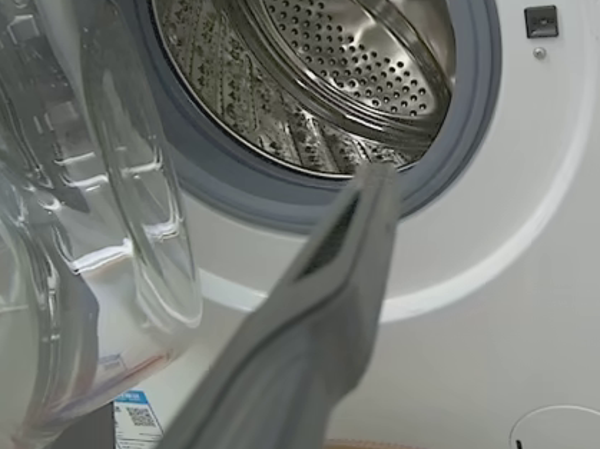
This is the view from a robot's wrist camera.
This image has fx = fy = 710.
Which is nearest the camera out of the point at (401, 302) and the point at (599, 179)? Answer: The point at (599, 179).
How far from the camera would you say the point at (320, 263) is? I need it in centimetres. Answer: 9.6 centimeters.
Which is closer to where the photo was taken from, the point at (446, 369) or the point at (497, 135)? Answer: The point at (497, 135).
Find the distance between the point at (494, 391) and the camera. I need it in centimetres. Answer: 61.7 centimeters.
